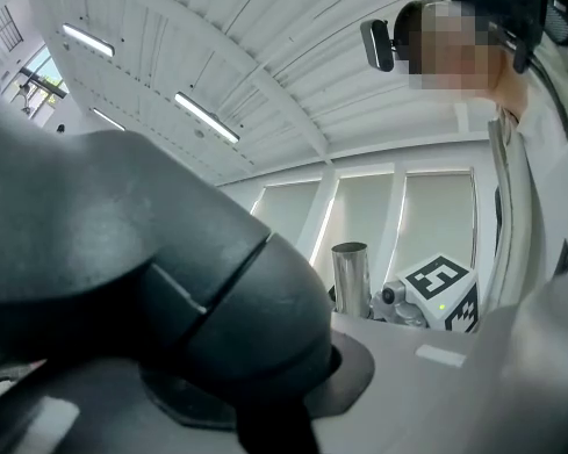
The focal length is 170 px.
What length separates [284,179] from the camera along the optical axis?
3.352 meters

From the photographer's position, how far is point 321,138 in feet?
7.701

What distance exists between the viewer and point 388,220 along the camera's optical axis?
69.74 inches

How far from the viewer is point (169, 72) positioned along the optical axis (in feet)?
5.792

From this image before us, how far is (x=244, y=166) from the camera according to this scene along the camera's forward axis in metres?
3.814

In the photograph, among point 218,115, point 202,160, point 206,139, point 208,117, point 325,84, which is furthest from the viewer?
point 202,160

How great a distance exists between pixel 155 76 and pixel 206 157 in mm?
2534

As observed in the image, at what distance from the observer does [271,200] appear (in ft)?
11.341

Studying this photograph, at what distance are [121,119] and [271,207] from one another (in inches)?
207.12

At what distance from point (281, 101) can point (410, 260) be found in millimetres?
2215

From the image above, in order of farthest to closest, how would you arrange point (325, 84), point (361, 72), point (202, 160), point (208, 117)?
point (202, 160) → point (208, 117) → point (325, 84) → point (361, 72)

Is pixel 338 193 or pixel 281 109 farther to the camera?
pixel 338 193

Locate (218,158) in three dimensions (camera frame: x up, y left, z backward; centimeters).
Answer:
(179.4, 164.9, -413.3)

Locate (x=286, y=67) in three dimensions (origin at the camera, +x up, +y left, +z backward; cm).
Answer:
(178.1, -10.4, -156.4)

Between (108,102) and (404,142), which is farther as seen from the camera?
(108,102)

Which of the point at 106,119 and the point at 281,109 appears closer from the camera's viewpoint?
the point at 281,109

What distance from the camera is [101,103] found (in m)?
2.655

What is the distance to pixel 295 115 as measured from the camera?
2015 millimetres

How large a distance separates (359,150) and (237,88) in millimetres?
1760

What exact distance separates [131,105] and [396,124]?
5350mm

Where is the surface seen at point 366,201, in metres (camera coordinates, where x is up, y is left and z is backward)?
(0.295, -0.993, -2.059)

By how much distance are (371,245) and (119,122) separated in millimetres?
6965

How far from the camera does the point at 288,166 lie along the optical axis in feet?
10.133
